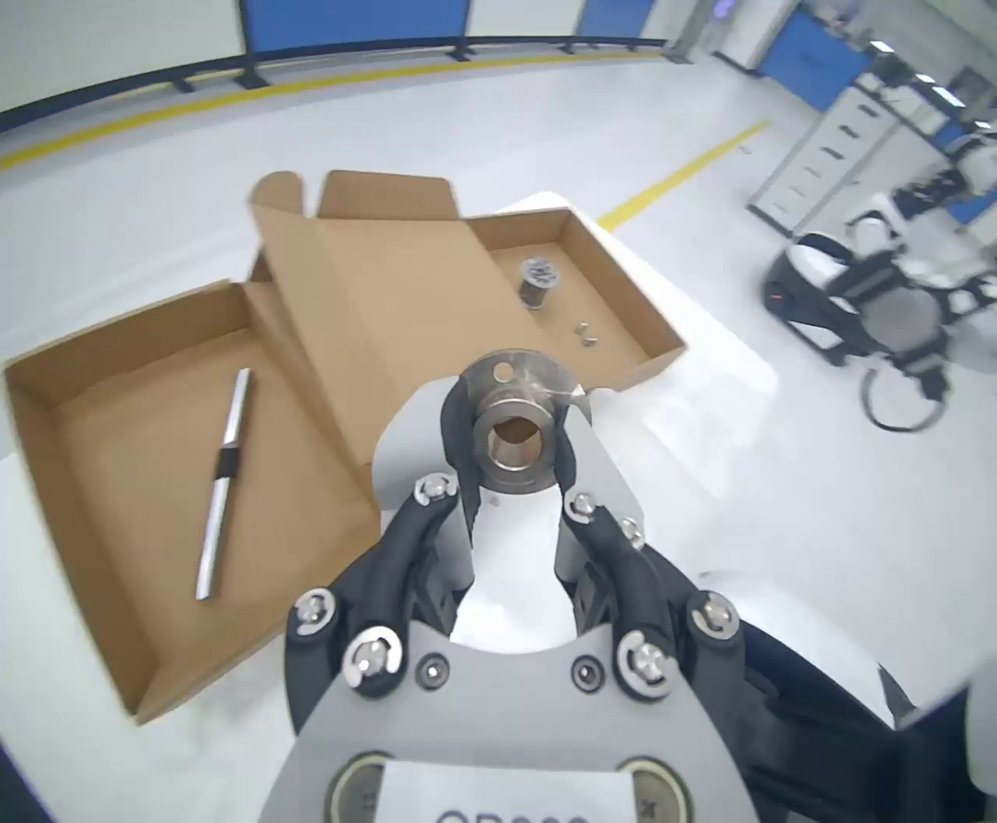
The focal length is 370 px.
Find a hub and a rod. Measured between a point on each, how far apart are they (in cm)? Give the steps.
Hub: pixel (536, 280), depth ≈ 53.4 cm
Rod: pixel (224, 483), depth ≈ 35.1 cm
Offset across the image ≈ 41.6 cm
Depth offset = 53.4 - 35.1 = 18.3 cm
Distance = √(offset across the image² + depth offset²) = √(41.6² + 18.3²) = 45.4 cm
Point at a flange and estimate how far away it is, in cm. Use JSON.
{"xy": [519, 375], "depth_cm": 13.3}
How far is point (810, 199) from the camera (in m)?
2.052
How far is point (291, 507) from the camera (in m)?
0.370
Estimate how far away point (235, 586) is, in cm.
32.8
